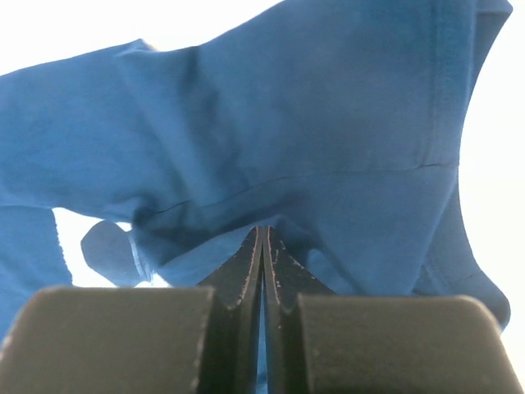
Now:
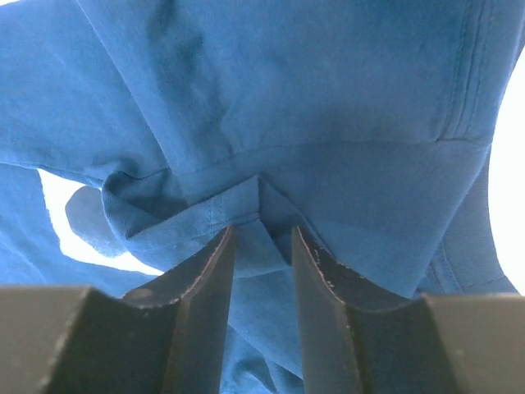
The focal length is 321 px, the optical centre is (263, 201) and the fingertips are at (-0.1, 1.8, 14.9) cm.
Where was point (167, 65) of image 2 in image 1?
[194, 115]
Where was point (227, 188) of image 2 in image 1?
[245, 215]
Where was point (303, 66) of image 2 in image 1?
[307, 110]
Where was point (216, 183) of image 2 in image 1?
[235, 212]
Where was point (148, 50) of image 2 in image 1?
[180, 104]
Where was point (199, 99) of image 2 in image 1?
[219, 142]
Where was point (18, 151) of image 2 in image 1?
[36, 193]
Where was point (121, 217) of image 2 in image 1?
[150, 247]
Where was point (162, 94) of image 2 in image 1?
[190, 139]
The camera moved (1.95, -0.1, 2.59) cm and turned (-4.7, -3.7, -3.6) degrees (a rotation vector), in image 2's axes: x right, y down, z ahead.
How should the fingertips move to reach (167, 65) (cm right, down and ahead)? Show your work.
Match in image 1: (194, 115)
Lens distortion: small
Without the rotation = (194, 115) rotated by (4.7, 3.7, 3.6) degrees = (220, 84)
Disparity in x = 220 - 167 = 53 px
Pixels from centre = 220 - 263 = -43 px
Depth = (focal length * move right - pixels from centre * move ahead) / disparity = (321 * 1.95 - (-43) * 2.59) / 53 = (625.95 - (-111.37)) / 53 = 737.32 / 53 = 13.9 cm
Right of the camera = (x - centre x) * depth / focal length = (167 - 263) * 13.9 / 321 = -4.2 cm
Down from the camera = (y - centre y) * depth / focal length = (65 - 201) * 13.9 / 321 = -5.9 cm
Offset = (right, down, depth) - fingertips = (-4.2, -5.9, 13.9) - (-0.1, 1.8, 14.9) = (-4.1, -7.7, -1.0) cm
Would the fingertips close on that exact spot? no
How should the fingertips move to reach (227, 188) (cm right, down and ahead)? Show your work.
Match in image 1: (245, 215)
Lens distortion: small
Without the rotation = (245, 215) rotated by (4.7, 3.7, 3.6) degrees = (266, 188)
Disparity in x = 266 - 227 = 39 px
Pixels from centre = 266 - 263 = 3 px
Depth = (focal length * move right - pixels from centre * move ahead) / disparity = (321 * 1.95 - 3 * 2.59) / 39 = (625.95 - 7.77) / 39 = 618.18 / 39 = 15.9 cm
Right of the camera = (x - centre x) * depth / focal length = (227 - 263) * 15.9 / 321 = -1.8 cm
Down from the camera = (y - centre y) * depth / focal length = (188 - 201) * 15.9 / 321 = -0.6 cm
Offset = (right, down, depth) - fingertips = (-1.8, -0.6, 15.9) - (-0.1, 1.8, 14.9) = (-1.7, -2.4, 1.0) cm
Would the fingertips close on that exact spot? no
